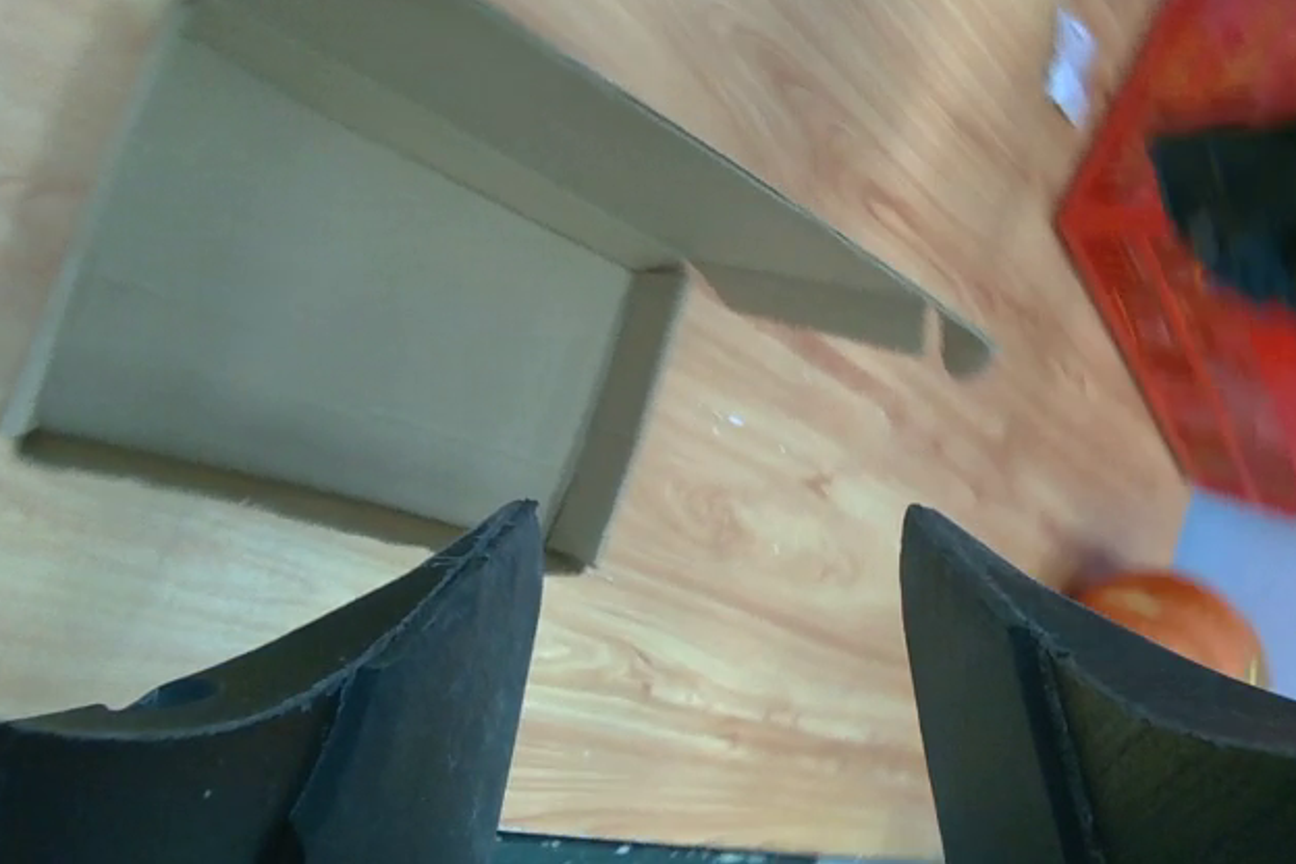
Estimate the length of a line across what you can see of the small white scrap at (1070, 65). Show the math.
Actual size ~ 6.7 cm
Endpoints: (1064, 116), (1076, 19)
Size in pixels = sqrt((1076 - 1064)**2 + (116 - 19)**2) = 98 px
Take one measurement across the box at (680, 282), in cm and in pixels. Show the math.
Actual size ~ 27.4 cm
Endpoints: (115, 155), (990, 353)
Size in pixels = sqrt((990 - 115)**2 + (353 - 155)**2) = 897 px
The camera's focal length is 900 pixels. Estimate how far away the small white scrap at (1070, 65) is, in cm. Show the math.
Distance = focal length * actual size / size in pixels = 900 * 6.7 / 98 = 61.5 cm
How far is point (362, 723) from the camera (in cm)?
7.4
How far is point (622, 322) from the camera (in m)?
0.398
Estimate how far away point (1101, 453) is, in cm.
71.8
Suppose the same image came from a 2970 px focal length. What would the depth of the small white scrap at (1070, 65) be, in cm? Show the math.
Distance = focal length * actual size / size in pixels = 2970 * 6.7 / 98 = 203.1 cm
